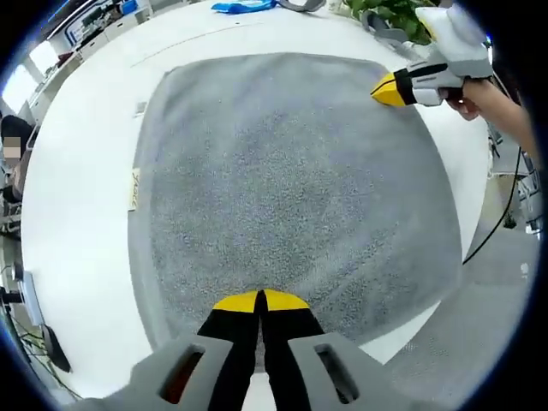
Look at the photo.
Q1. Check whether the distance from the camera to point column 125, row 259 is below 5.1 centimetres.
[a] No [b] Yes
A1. [a] No

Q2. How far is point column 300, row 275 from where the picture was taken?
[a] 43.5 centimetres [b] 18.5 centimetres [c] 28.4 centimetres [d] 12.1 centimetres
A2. [d] 12.1 centimetres

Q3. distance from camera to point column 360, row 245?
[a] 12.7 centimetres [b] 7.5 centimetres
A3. [a] 12.7 centimetres

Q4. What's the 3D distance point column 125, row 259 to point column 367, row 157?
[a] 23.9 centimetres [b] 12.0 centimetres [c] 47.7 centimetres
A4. [a] 23.9 centimetres

